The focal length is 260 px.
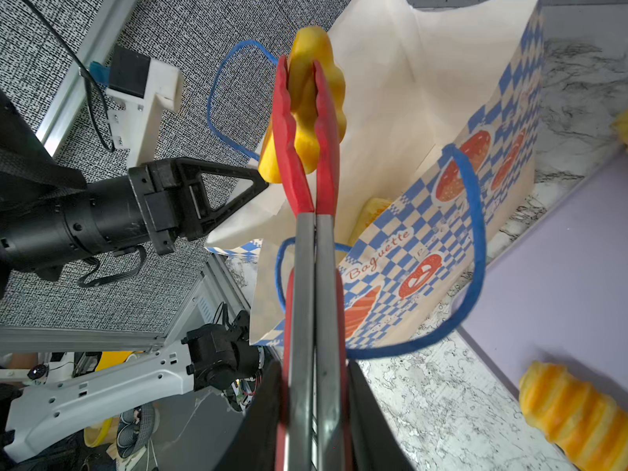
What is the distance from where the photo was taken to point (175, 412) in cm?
63.8

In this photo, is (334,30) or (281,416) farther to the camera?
(334,30)

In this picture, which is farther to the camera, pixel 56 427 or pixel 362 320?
pixel 56 427

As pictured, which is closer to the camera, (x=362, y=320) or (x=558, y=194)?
(x=362, y=320)

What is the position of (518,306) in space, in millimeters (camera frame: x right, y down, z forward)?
(247, 80, 319)

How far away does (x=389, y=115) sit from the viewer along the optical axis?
301 mm

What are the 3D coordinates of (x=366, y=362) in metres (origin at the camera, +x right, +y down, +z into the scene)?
(0.080, 0.182, 0.412)

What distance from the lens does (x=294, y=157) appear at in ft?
0.36

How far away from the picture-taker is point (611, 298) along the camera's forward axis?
0.906ft

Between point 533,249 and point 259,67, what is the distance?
604mm

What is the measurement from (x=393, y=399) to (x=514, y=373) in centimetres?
15.4

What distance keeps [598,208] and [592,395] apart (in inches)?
7.38

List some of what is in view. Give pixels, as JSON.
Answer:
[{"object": "blue cord handle", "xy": [476, 228]}]

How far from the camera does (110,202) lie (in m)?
0.21

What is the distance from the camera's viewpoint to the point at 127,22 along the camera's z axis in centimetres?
42.8

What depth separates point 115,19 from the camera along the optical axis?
402 mm

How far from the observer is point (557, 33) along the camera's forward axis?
375mm

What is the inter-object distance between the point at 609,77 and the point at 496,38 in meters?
0.30
